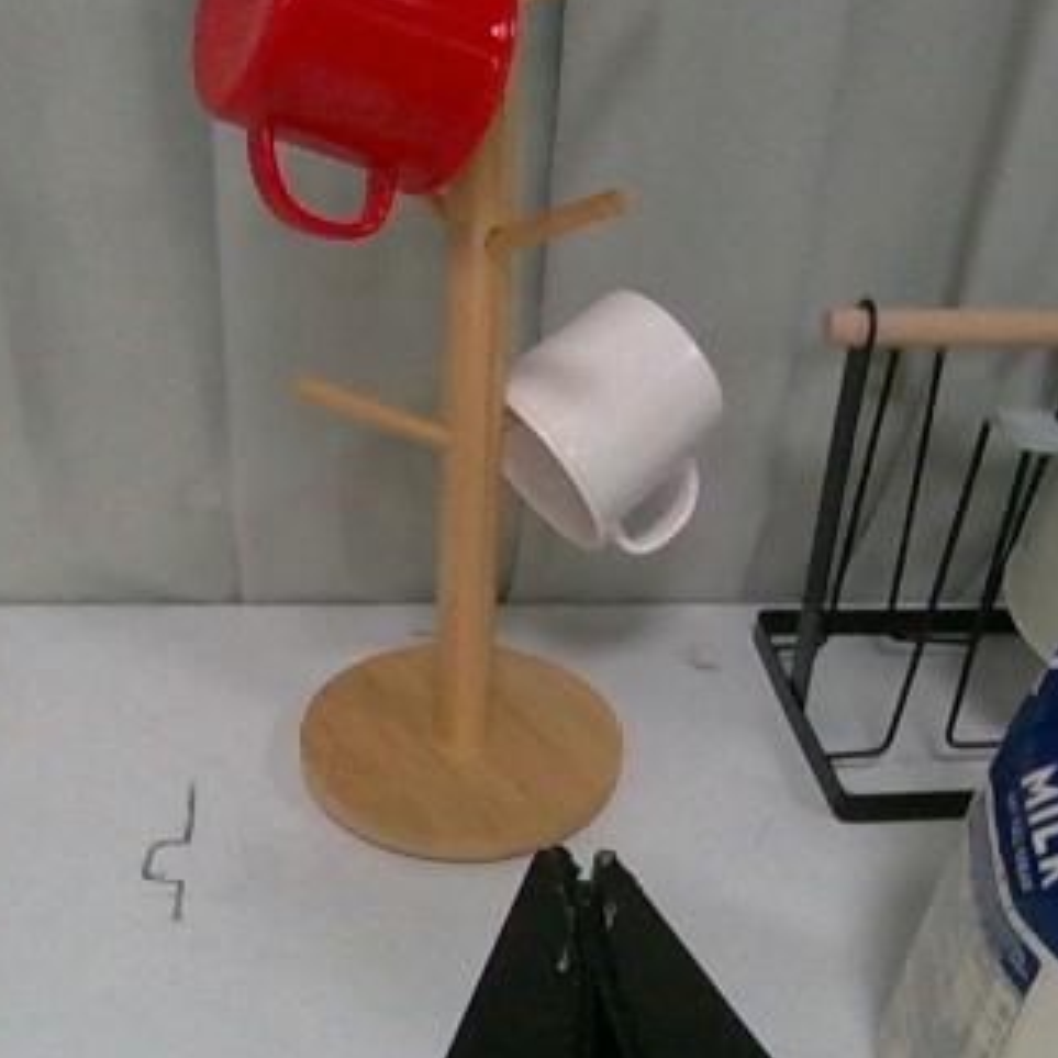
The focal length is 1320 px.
Is it the red mug or the cup at <611, 400> that's farther from the camera?
[a] the red mug
[b] the cup
Answer:
b
Please check if the cup at <611, 400>'s width goes beyond 0.11 m.
[a] No
[b] Yes
Answer:
a
I'd like to know the distance between the red mug at <354, 21> and the cup at <611, 400>.
[a] 0.077 m
[b] 0.160 m
[c] 0.037 m
Answer:
b
